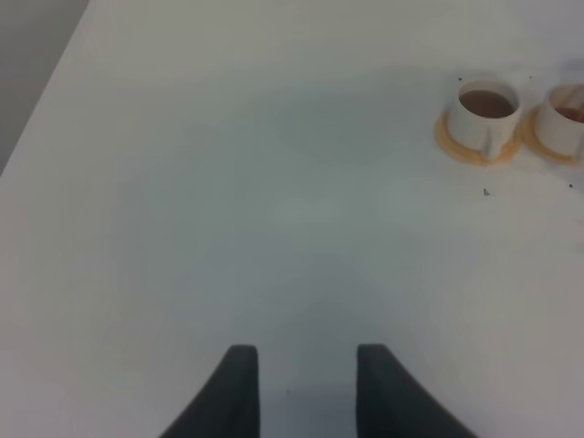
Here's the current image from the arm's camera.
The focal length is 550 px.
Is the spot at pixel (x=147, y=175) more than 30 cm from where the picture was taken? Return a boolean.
true
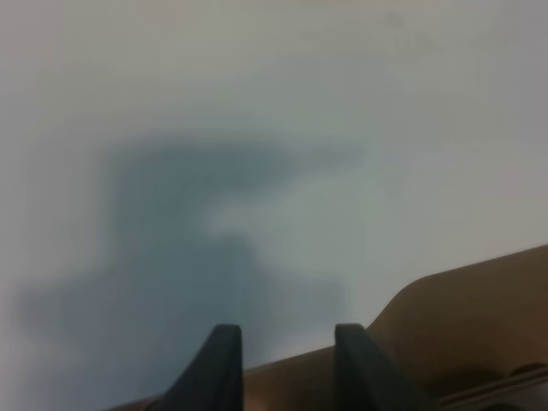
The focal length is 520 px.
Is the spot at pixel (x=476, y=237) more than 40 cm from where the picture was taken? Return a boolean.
false
